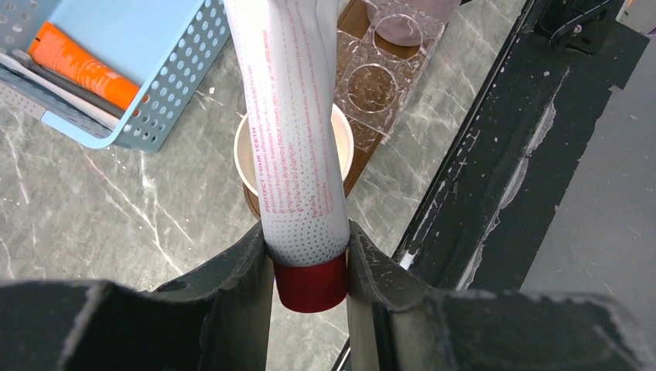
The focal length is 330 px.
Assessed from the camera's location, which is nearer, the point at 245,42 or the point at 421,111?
the point at 245,42

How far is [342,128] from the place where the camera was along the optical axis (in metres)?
0.231

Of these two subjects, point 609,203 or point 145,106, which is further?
point 609,203

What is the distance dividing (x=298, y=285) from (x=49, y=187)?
14.84 inches

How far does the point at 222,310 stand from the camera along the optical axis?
6.7 centimetres

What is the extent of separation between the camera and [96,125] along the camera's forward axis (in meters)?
0.325

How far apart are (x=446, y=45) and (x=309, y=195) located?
335mm

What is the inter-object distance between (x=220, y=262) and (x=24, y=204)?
0.394 m

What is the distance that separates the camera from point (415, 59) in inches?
9.96

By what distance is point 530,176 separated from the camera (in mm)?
344

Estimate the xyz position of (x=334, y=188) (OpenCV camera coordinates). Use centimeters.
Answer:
(0.2, 0.0, 11.0)

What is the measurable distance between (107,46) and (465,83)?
39.6cm

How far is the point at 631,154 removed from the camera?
34.5cm

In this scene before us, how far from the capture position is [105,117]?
13.41 inches

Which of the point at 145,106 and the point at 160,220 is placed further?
the point at 160,220

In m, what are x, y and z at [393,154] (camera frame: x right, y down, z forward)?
(0.070, -0.035, 0.353)

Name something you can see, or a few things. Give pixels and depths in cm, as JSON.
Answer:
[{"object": "red cap", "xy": [310, 284], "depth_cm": 11.5}, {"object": "black base rail", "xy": [494, 178], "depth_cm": 34.6}, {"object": "orange tube", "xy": [80, 66], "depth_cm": 34.1}, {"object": "blue basket", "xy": [155, 77], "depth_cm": 28.0}]

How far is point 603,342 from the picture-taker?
3.1 cm
